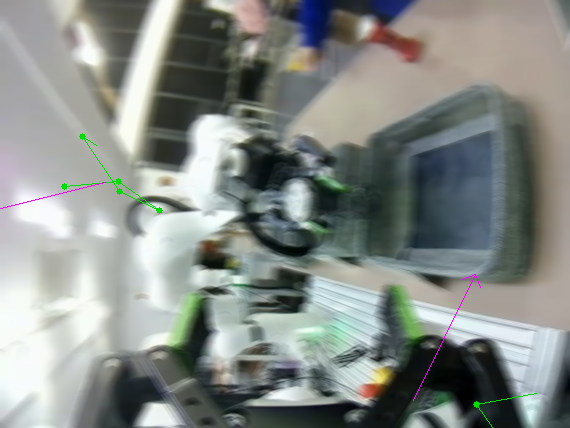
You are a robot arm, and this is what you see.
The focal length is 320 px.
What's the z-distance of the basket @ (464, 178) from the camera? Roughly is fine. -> 415 mm
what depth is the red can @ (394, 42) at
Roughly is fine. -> 511 mm
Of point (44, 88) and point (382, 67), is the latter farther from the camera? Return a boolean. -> false
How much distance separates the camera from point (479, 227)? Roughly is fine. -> 381 mm
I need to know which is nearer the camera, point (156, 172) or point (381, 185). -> point (381, 185)
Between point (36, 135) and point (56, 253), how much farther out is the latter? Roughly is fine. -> 599 mm
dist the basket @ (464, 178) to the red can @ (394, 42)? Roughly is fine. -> 288 mm
